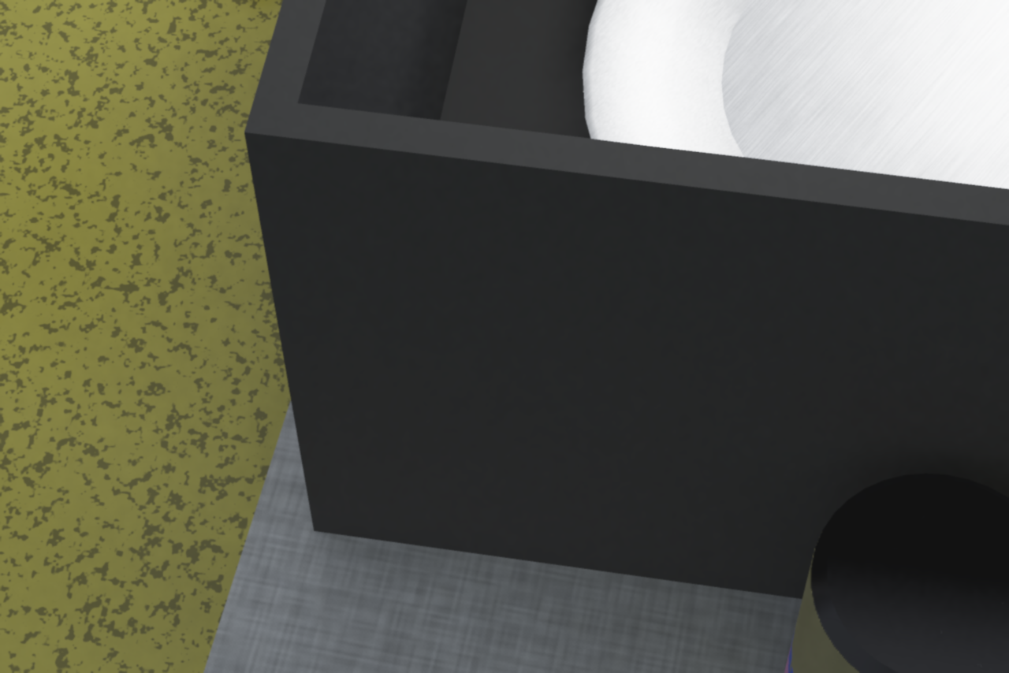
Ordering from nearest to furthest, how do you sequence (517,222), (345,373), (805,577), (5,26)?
(517,222) → (345,373) → (805,577) → (5,26)

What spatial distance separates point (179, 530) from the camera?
73.7cm

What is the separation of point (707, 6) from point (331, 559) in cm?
24.2

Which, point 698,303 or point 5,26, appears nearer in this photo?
point 698,303

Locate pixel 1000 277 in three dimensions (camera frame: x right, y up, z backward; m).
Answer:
(0.130, 0.015, -0.552)

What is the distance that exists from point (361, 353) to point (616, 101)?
0.168 meters

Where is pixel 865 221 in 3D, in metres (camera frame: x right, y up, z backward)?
(0.093, 0.030, -0.542)

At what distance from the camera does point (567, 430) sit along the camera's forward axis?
2.138 feet

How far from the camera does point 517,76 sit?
84.6 cm

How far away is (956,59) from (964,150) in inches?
1.45

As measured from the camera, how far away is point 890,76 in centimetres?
74.3

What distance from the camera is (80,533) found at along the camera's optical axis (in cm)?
73.6

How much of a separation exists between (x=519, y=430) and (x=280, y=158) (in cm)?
13.9

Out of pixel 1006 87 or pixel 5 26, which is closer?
pixel 1006 87

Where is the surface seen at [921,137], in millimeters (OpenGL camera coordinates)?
(144, 69, -730)

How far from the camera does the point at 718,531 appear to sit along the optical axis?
690 millimetres

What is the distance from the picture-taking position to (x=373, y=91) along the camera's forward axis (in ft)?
2.203

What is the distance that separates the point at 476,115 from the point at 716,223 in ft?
0.971

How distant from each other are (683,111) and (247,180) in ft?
0.592

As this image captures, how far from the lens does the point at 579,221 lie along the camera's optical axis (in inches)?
22.10

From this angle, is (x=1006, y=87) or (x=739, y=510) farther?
(x=1006, y=87)

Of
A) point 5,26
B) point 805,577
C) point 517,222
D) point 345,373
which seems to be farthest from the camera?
point 5,26

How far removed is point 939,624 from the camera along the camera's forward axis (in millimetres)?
593
